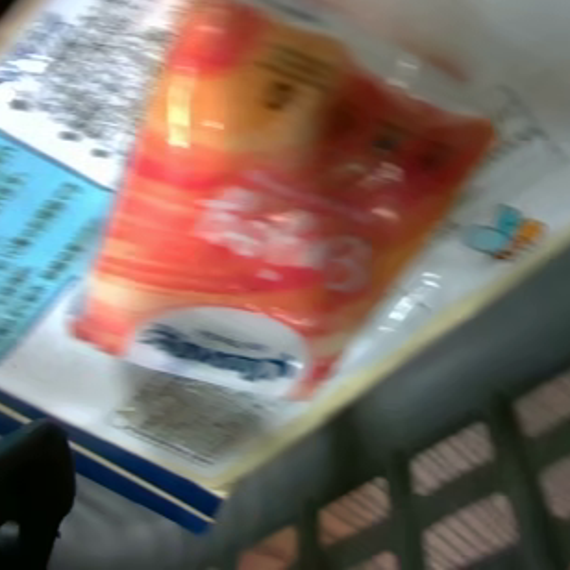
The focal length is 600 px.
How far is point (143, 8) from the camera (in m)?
0.098
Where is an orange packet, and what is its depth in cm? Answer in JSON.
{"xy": [300, 171], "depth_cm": 9.7}
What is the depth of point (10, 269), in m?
0.126
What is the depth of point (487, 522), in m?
0.151
